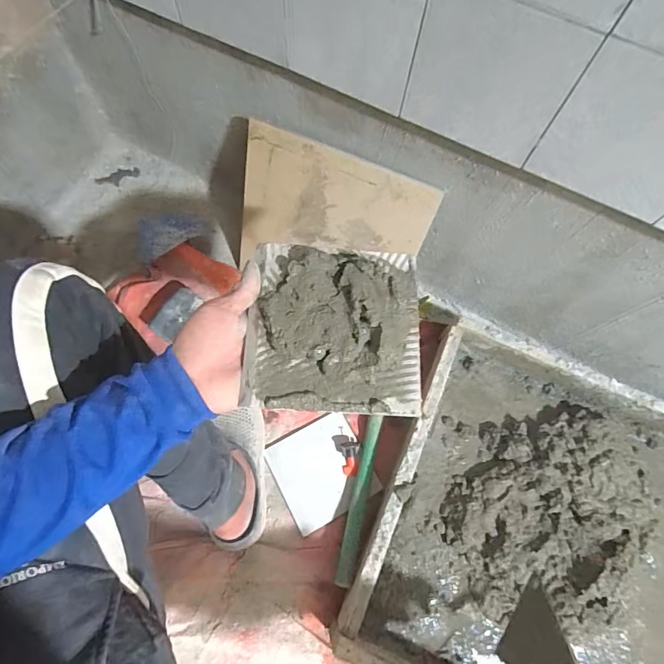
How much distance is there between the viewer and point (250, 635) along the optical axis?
24.34 inches

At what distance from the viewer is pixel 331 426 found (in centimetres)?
73.1

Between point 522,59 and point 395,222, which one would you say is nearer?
point 522,59

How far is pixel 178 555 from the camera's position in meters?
0.642

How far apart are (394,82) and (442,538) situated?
2.065 feet

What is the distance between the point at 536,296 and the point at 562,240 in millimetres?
148

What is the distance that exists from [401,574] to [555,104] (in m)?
0.637

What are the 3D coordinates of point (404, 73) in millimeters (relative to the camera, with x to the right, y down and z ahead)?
(77, -272, 447)

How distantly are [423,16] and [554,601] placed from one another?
2.513 ft

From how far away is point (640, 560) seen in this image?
0.651 metres

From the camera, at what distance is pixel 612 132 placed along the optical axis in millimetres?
400

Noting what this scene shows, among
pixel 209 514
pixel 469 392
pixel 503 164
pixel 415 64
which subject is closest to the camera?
pixel 415 64

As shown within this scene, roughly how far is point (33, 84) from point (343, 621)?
0.936 m

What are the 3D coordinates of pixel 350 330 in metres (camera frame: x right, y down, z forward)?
(0.015, -0.002, 0.353)

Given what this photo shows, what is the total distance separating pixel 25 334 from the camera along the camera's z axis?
33.2 centimetres

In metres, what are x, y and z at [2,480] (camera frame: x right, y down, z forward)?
(-0.212, 0.096, 0.274)

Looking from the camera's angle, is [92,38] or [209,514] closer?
[209,514]

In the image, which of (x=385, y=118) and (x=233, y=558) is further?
(x=233, y=558)

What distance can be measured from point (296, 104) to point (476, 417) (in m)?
0.568

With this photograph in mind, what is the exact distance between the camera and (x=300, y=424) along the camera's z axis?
0.732 meters

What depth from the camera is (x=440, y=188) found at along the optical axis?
1.926ft

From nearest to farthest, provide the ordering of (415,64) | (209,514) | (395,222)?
(415,64)
(209,514)
(395,222)

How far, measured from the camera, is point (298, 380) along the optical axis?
1.136ft
